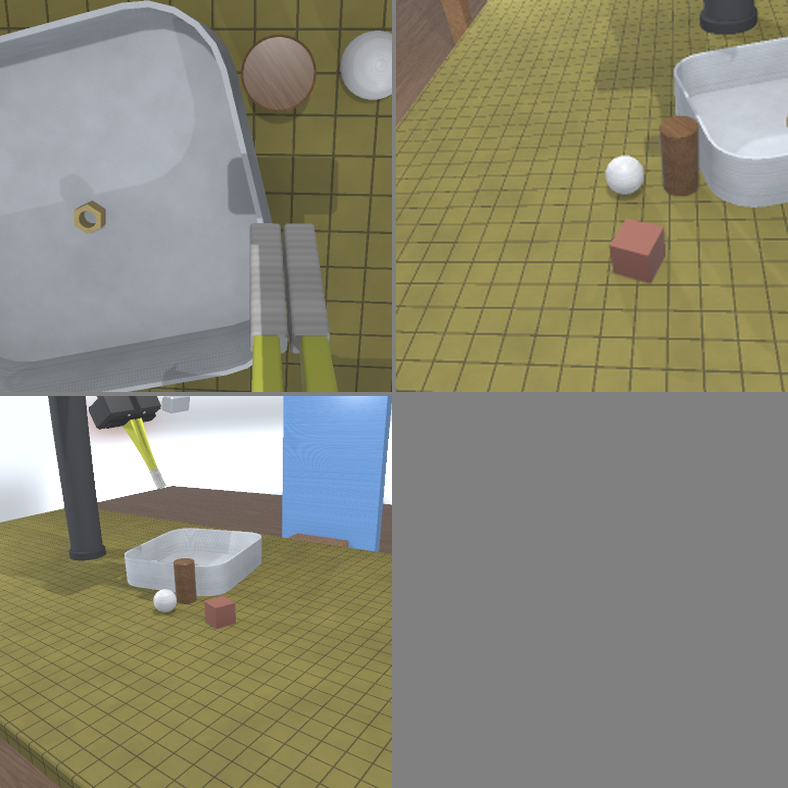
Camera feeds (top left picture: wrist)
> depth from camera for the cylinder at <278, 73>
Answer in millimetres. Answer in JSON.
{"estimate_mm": 238}
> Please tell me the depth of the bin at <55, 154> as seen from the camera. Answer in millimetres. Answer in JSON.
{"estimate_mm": 348}
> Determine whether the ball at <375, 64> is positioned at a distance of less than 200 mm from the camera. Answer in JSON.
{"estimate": false}
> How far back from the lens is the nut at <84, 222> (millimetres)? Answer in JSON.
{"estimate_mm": 353}
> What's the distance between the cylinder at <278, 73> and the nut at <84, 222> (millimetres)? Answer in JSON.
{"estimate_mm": 185}
